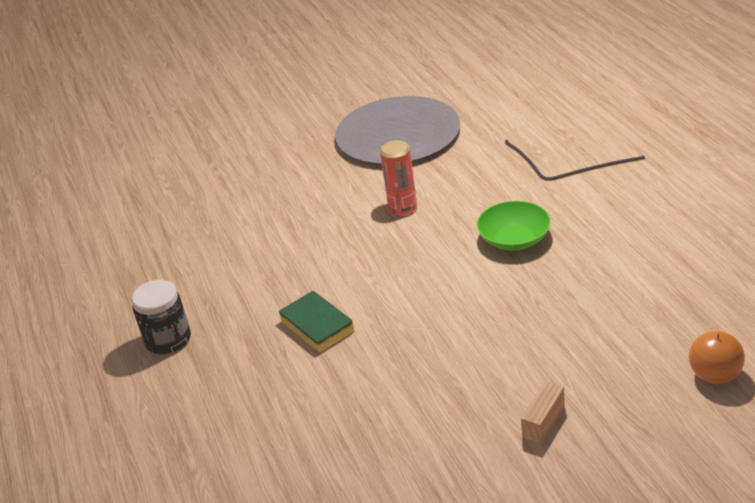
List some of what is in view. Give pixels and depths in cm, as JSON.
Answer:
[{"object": "sponge", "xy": [316, 321], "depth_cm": 179.0}, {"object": "jar", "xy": [160, 317], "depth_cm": 175.7}]

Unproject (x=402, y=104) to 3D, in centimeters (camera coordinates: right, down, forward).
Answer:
(5.1, -30.5, 231.6)

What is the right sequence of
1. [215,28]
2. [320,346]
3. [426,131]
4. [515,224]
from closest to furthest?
[320,346], [515,224], [426,131], [215,28]

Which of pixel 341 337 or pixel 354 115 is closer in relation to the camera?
pixel 341 337

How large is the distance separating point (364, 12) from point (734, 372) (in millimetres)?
1460

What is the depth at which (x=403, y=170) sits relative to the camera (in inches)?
77.30

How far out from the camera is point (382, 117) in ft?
7.540

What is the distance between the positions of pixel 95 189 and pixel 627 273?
1060mm

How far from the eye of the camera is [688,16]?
8.153 feet

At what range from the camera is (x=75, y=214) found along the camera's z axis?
7.105 ft

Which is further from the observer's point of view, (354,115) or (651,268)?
(354,115)

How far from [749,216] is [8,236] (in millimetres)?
1355

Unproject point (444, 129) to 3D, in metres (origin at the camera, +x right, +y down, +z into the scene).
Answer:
(0.133, -0.242, 2.221)

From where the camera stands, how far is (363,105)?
232.1 cm

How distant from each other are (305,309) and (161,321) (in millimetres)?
230

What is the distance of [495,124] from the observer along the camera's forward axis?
2.232 m

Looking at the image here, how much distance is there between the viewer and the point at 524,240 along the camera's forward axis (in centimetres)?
192.0

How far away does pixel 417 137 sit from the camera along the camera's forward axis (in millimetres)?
2221
